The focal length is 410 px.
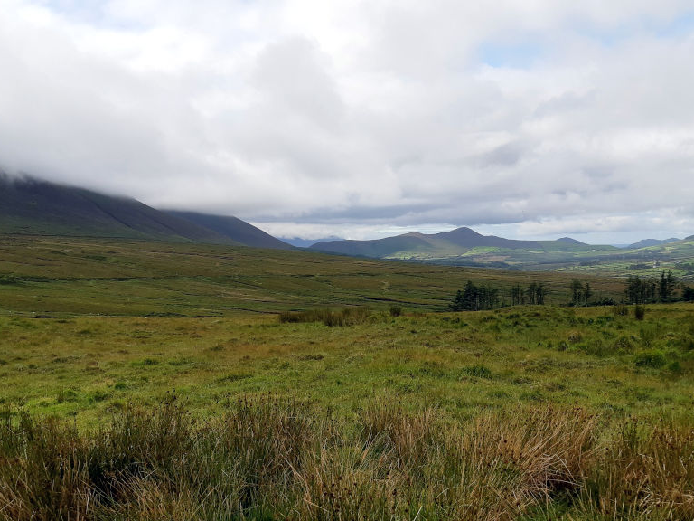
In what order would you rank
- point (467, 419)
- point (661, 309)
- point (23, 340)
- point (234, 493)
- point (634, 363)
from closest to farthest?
point (234, 493) < point (467, 419) < point (634, 363) < point (23, 340) < point (661, 309)

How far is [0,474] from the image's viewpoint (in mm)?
3845

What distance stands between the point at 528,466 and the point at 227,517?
2.77m

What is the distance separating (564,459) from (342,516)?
252 cm

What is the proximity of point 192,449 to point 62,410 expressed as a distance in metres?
8.62

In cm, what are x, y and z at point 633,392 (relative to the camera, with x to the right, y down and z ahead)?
(761, 351, 1041)

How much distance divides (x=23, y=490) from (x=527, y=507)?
433 cm

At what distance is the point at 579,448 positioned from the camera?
417 cm

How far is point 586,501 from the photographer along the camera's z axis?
3.66 meters

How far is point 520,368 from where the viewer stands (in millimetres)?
13319

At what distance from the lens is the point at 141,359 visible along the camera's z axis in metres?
18.0

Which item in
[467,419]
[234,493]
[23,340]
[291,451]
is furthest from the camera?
[23,340]

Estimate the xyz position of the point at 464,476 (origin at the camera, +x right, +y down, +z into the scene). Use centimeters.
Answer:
(107, 195, 366)

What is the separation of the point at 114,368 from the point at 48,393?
3773mm

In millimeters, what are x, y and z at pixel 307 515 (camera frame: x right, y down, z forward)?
(-282, 1912, 3130)

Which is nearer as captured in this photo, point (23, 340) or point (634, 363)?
point (634, 363)

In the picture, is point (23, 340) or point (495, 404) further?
point (23, 340)

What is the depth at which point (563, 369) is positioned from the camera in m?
13.3

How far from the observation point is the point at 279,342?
22538 millimetres

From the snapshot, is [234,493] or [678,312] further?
[678,312]

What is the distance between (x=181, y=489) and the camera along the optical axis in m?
3.57

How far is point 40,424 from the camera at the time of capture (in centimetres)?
451

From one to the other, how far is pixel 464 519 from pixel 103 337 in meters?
28.9
